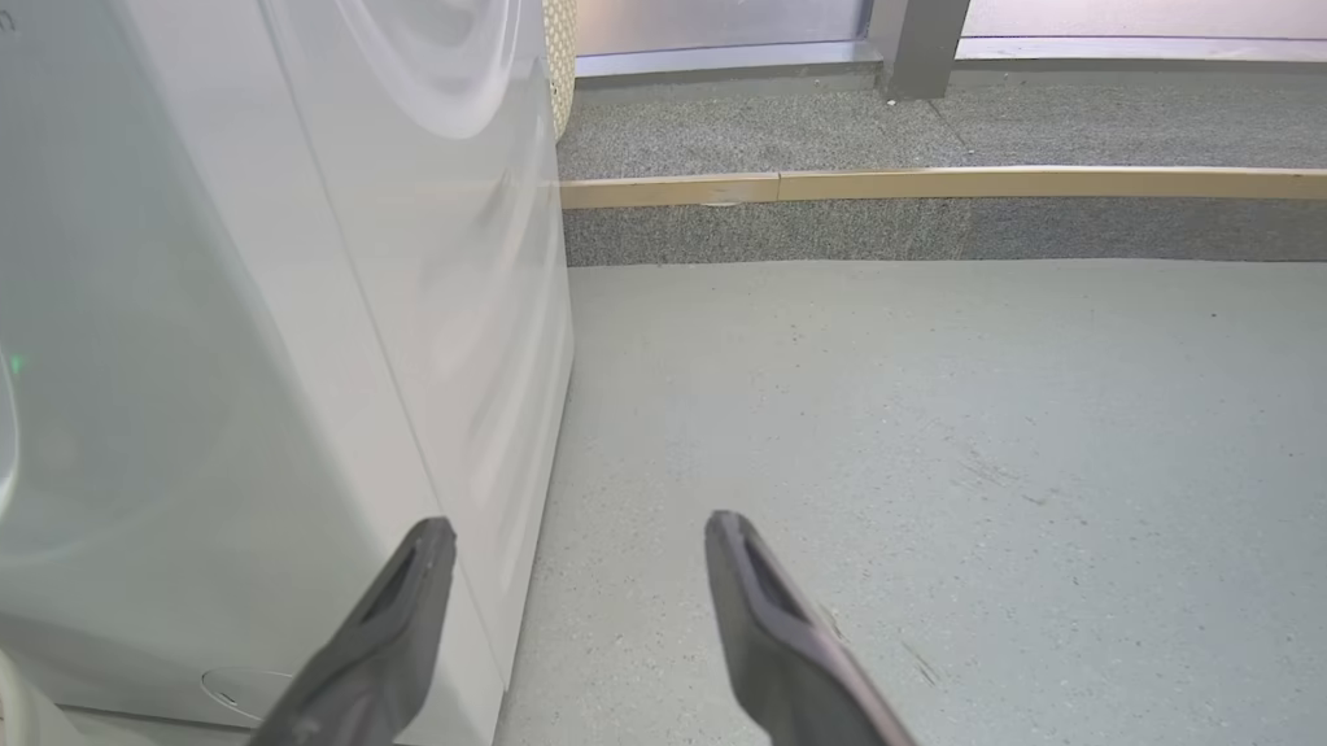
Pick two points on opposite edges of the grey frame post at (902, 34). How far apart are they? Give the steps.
Actual size: about 12.2 cm
Opposite edges: (868, 29), (958, 42)
Size in the image = sqrt((958 - 868)^2 + (42 - 29)^2) = 91 px
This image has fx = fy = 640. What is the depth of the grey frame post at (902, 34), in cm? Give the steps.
Depth = focal length * actual size / size in the image = 640 * 12.2 / 91 = 85.8 cm
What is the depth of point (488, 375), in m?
0.374
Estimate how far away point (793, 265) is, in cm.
82.5
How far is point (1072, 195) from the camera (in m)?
0.722
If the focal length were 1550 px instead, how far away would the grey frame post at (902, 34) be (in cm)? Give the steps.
Depth = focal length * actual size / size in the image = 1550 * 12.2 / 91 = 207.8 cm
